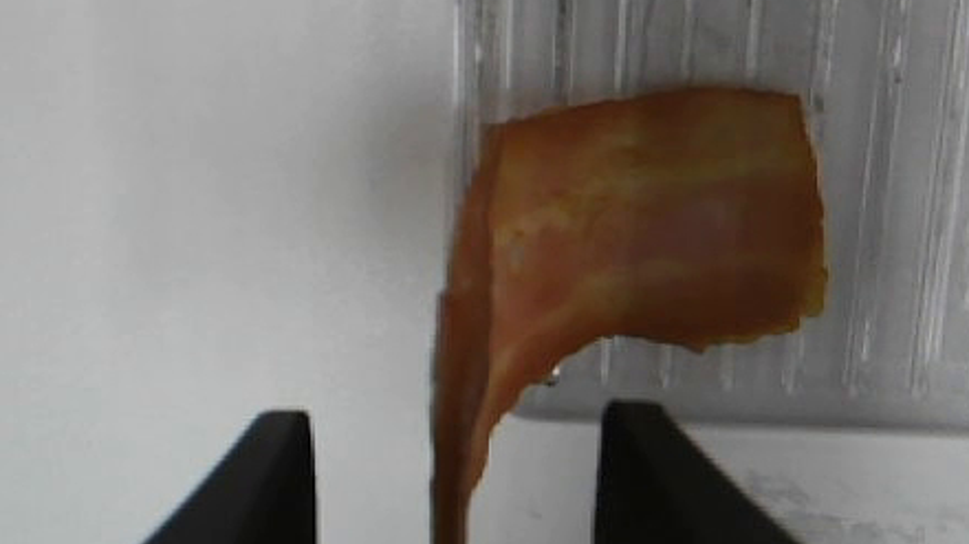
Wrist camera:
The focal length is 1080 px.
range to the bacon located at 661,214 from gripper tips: 8.1 centimetres
